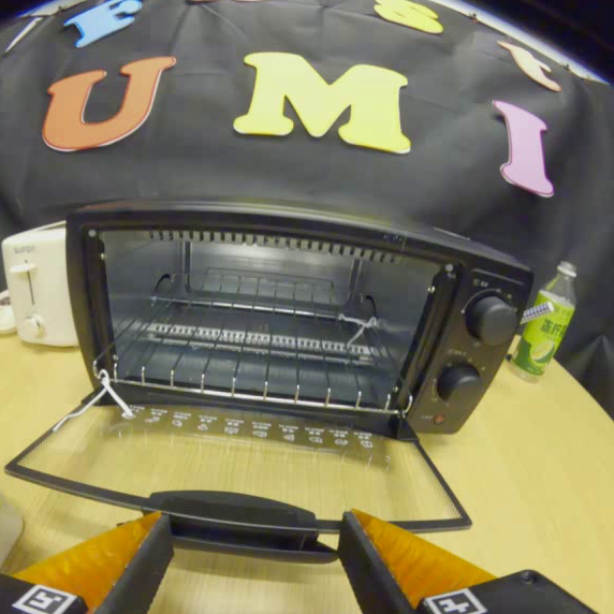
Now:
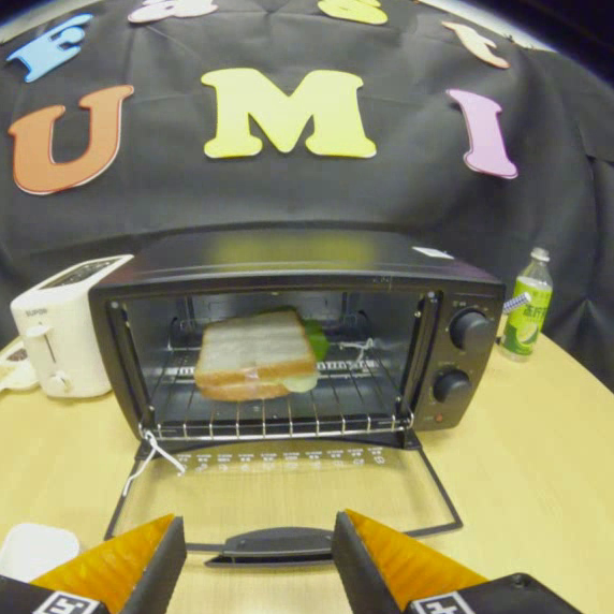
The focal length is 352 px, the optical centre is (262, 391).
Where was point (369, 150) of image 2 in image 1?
[403, 147]
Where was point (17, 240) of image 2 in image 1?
[32, 193]
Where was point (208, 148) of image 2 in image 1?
[238, 123]
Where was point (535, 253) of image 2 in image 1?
[561, 267]
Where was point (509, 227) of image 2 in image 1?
[536, 246]
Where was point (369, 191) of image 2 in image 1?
[396, 187]
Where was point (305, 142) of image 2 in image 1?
[338, 129]
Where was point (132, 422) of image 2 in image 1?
[89, 361]
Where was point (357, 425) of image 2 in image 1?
[345, 401]
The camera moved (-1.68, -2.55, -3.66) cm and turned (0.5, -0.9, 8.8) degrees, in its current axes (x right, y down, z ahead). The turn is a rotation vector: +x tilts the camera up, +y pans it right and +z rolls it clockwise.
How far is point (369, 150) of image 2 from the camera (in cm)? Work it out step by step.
Match in image 1: (403, 147)
Lens distortion: too large to triangulate
Estimated depth ≈ 50.2 cm
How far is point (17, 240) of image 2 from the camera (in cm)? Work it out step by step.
Match in image 1: (32, 193)
Lens distortion: too large to triangulate
Estimated depth ≈ 54.8 cm
